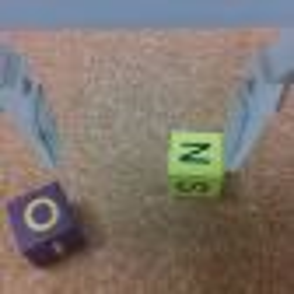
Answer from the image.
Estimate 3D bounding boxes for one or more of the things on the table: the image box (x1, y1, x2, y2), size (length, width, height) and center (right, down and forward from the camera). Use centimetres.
1. yellow-green letter cube: [168, 130, 224, 200]; [3.6, 3.5, 3.5]; [3.3, 1.4, 25.6] cm

